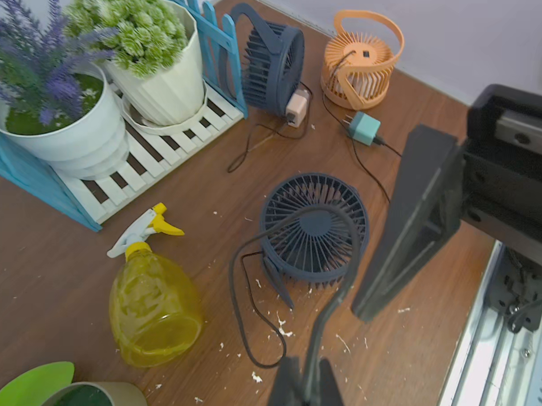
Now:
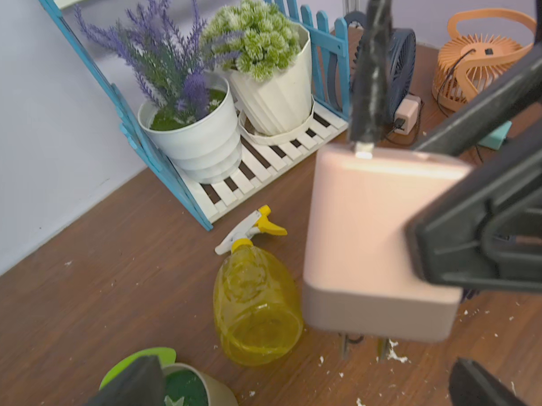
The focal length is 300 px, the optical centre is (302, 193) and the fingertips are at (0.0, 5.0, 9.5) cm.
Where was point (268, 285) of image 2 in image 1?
[165, 296]
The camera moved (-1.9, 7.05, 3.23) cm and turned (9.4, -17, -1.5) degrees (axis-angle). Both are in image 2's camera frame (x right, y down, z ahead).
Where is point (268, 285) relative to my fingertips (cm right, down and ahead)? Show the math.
In image 1: (165, 296)
Lens distortion: small
Corrected for the turn = (165, 296) rotated by (-9.4, 17, 1.5) degrees = (254, 340)
Disparity in y = 340 - 285 = 55 px
Pixels from centre = 340 - 193 = 147 px
Depth = (focal length × move down - pixels from centre × move ahead) / disparity = (300 × 7.05 - 147 × 3.23) / 55 = (2115 - 474.81) / 55 = 1640.19 / 55 = 29.8 cm
Right of the camera ≈ -3.3 cm
Down from the camera ≈ 8.6 cm
From the fingertips = (right, down, depth) - fingertips = (-3.3, 8.6, 29.8) - (0.0, 5.0, 9.5) = (-3.3, 3.6, 20.3) cm
Between the fingers? no
